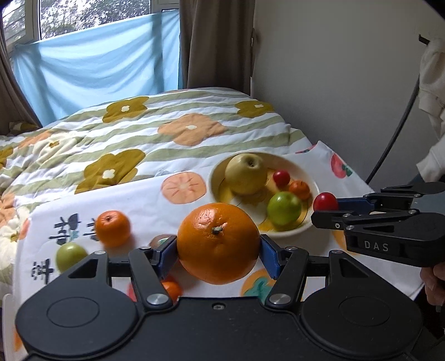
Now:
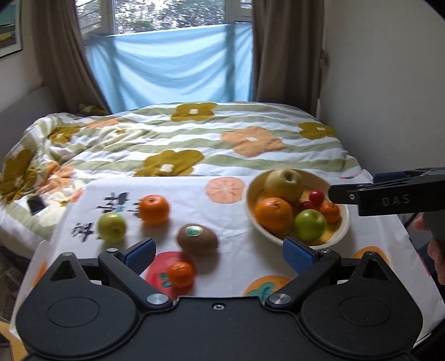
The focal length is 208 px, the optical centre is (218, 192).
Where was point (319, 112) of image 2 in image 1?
[252, 89]
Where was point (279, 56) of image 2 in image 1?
[208, 39]
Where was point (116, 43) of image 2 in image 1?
[40, 49]
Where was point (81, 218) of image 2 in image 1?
[36, 255]
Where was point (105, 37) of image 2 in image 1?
[29, 44]
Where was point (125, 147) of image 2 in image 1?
[61, 159]
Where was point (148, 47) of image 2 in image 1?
[73, 49]
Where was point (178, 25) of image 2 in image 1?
[101, 23]
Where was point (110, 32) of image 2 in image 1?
[35, 39]
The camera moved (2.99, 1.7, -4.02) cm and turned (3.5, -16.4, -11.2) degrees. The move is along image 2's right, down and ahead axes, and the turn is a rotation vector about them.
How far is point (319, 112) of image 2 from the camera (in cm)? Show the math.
Same point in image 1: (252, 89)
Lens distortion: too large to triangulate
Depth ~ 133.5 cm
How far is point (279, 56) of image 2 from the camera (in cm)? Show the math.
Same point in image 1: (208, 39)
Lens distortion: too large to triangulate
Depth ~ 115.3 cm
